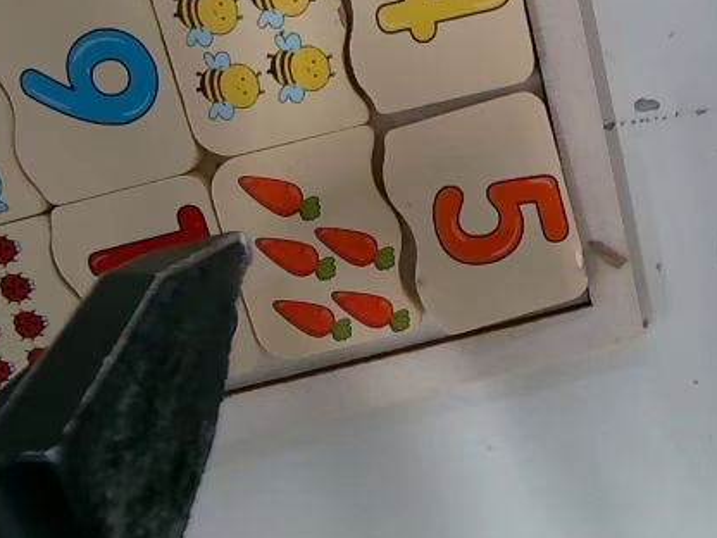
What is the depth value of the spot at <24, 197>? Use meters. 0.116 m
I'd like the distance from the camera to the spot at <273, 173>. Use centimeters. 11.1 cm
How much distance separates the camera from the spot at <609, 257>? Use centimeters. 11.4 cm
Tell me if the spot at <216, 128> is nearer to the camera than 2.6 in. No
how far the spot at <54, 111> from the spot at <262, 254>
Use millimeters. 40 mm
